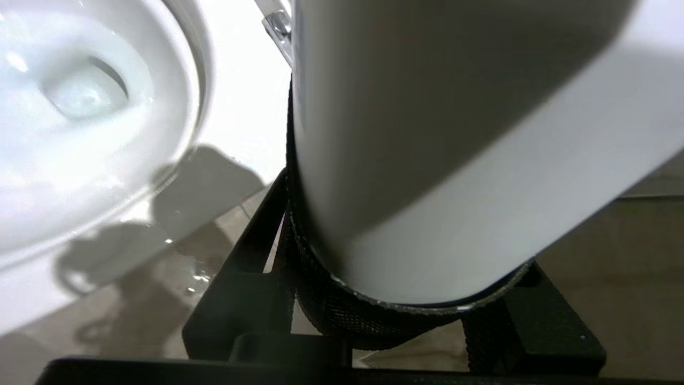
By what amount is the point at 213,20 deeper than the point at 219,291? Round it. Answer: By about 26 cm.
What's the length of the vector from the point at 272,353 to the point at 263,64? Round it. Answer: The distance is about 35 cm.
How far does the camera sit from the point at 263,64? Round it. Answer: It's 36 cm away.
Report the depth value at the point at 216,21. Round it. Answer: The depth is 34 cm.
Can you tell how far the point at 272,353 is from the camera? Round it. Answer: It's about 6 cm away.
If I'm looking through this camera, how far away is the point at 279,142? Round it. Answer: I'd say 38 cm.
